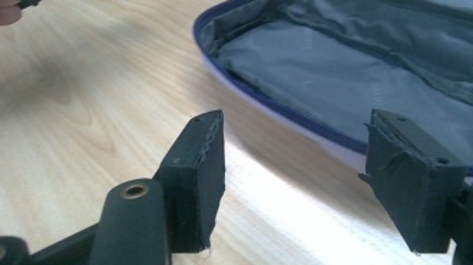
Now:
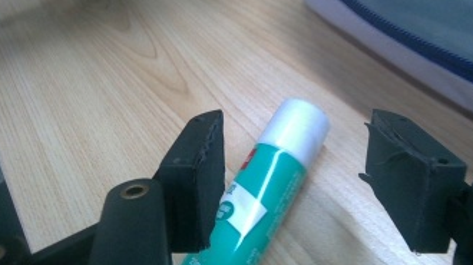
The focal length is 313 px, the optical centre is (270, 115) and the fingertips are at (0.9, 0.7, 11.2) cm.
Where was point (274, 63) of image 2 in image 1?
[183, 119]
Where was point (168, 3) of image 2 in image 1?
[102, 76]
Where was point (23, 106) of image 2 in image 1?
out of view
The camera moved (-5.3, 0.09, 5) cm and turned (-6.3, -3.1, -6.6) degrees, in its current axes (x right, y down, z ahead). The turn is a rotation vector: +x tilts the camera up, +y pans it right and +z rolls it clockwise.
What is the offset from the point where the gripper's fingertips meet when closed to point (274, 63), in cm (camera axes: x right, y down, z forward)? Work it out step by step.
In image 1: (183, 119)
Lens distortion: small
Corrected for the turn = (183, 119) rotated by (6.3, 3.1, 6.6) degrees = (203, 76)
Shift in x = 203 - 274 = -71 px
Pixels from centre = 203 - 270 = -67 px
Depth = (focal length · move right - pixels from centre · move ahead) / shift = (313 · (-5.3) - (-67) · 5) / (-71) = (-1658.9 - (-335)) / (-71) = -1323.9 / (-71) = 18.6 cm
Right of the camera = (x - centre x) · depth / focal length = (274 - 270) · 18.6 / 313 = 0.2 cm
Down from the camera = (y - centre y) · depth / focal length = (63 - 115) · 18.6 / 313 = -3.1 cm
From the fingertips = (right, down, depth) - fingertips = (0.2, -3.1, 18.6) - (0.9, 0.7, 11.2) = (-0.7, -3.8, 7.4) cm
Would the fingertips close on that exact spot? no
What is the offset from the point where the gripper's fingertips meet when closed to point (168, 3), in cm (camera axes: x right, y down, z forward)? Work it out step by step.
In image 1: (102, 76)
Lens distortion: small
Corrected for the turn = (102, 76) rotated by (6.3, 3.1, 6.6) degrees = (127, 24)
Shift in x = 127 - 168 = -41 px
Pixels from centre = 127 - 270 = -143 px
Depth = (focal length · move right - pixels from centre · move ahead) / shift = (313 · (-5.3) - (-143) · 5) / (-41) = (-1658.9 - (-715)) / (-41) = -943.9 / (-41) = 23.0 cm
Right of the camera = (x - centre x) · depth / focal length = (168 - 270) · 23.0 / 313 = -7.5 cm
Down from the camera = (y - centre y) · depth / focal length = (3 - 115) · 23.0 / 313 = -8.2 cm
From the fingertips = (right, down, depth) - fingertips = (-7.5, -8.2, 23.0) - (0.9, 0.7, 11.2) = (-8.4, -8.9, 11.8) cm
Would the fingertips close on that exact spot? no
